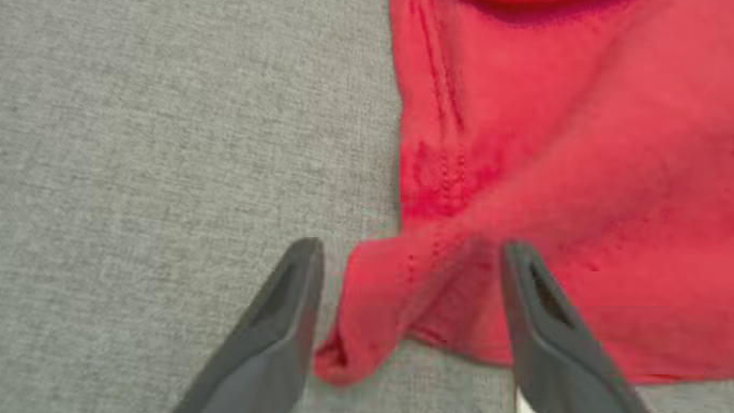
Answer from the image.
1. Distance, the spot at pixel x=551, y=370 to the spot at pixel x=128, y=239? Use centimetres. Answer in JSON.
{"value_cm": 9.7}
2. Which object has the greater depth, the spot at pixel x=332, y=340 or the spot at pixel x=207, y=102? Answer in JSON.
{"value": "spot at pixel x=207, y=102"}
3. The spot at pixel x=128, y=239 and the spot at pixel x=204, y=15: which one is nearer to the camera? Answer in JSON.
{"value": "spot at pixel x=128, y=239"}
